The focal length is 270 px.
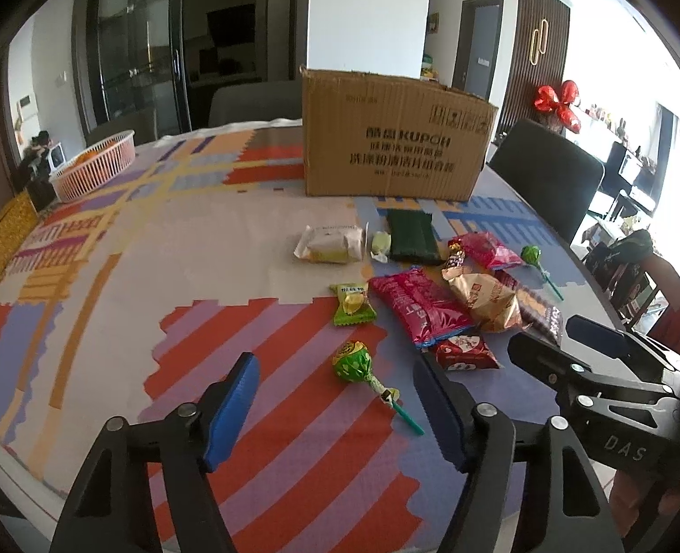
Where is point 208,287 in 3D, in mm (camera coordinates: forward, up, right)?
(219, -9, -115)

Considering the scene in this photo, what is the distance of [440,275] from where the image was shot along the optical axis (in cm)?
24.2

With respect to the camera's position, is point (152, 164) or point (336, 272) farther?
point (152, 164)

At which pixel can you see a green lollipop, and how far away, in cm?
(353, 368), 15.5 cm

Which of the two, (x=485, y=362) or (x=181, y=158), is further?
(x=181, y=158)

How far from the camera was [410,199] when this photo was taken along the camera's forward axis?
34.0 cm

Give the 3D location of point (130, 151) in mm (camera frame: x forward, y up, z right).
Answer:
(452, 304, -497)

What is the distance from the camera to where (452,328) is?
0.591ft

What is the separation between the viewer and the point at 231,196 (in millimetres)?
329

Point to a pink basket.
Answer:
(95, 165)

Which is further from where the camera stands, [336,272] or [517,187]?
[517,187]

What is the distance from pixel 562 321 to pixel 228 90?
0.974 m

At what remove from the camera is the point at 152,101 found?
1.137m

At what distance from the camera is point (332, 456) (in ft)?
0.437

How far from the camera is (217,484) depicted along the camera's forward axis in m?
0.112

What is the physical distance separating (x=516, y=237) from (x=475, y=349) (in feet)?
0.731

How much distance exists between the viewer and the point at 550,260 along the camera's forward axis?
27.9 centimetres

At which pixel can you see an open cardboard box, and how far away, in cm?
(395, 136), 27.4 cm

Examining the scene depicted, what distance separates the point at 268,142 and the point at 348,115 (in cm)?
30.5

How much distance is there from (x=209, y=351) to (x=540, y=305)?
0.295 metres
